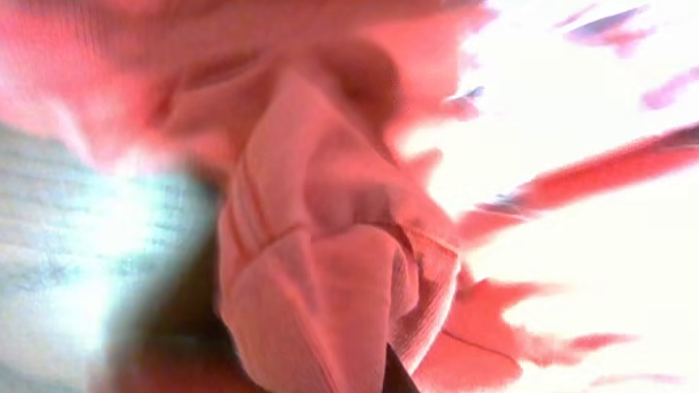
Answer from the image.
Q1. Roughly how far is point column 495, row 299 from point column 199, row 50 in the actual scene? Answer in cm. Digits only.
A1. 17.7

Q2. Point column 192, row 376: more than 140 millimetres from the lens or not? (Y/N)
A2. Y

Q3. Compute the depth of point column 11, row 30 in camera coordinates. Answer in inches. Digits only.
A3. 5.5

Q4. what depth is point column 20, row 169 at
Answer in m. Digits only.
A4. 0.151

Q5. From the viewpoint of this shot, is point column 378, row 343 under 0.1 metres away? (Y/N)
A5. Y

